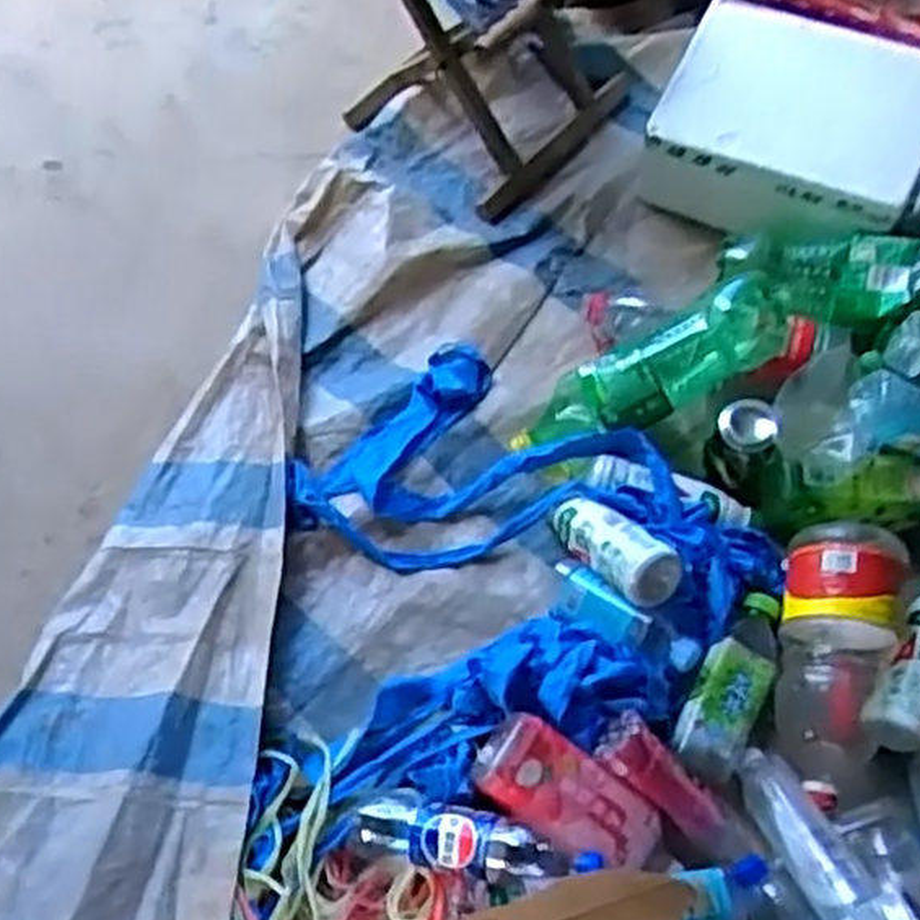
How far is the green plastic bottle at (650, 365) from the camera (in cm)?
120.3
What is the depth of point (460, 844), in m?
0.95
